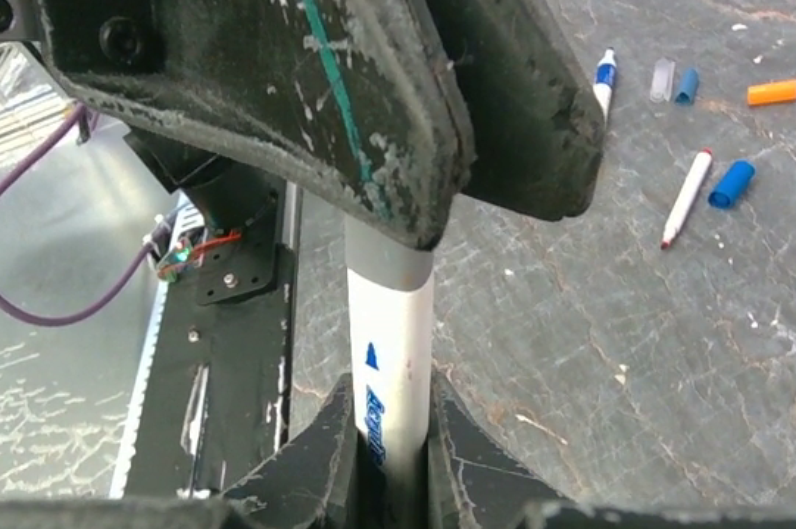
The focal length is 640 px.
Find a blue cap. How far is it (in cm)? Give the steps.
Pixel: (729, 190)
Opposite edges: (716, 206), (749, 163)
Span in pixels = √((749 - 716)² + (206 - 163)²) = 54 px
Physical span ≈ 3.4 cm
Depth = focal length × physical span / span in pixels = 640 × 3.4 / 54 = 40.3 cm
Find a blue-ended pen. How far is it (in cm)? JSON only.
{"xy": [606, 69], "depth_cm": 50.3}
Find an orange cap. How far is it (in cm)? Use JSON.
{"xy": [776, 91], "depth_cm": 43.4}
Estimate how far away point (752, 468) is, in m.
0.307
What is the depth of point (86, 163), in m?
0.733
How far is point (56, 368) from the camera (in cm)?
52.8
